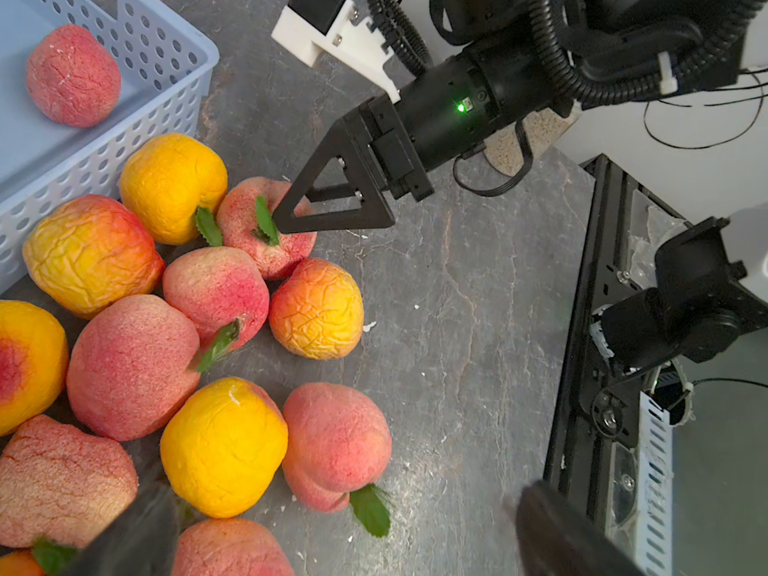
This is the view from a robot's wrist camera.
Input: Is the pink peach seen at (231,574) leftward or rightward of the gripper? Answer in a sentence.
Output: The side of the gripper that the pink peach seen at (231,574) is on is the left.
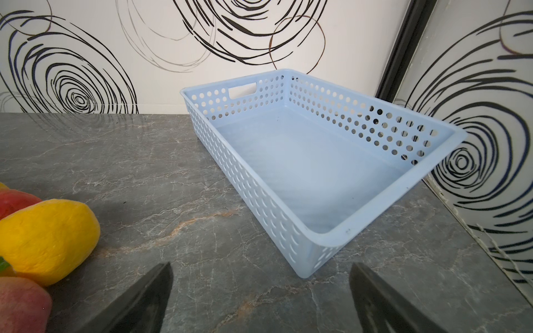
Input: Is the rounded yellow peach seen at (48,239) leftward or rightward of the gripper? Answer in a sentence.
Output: The side of the gripper that the rounded yellow peach seen at (48,239) is on is the left.
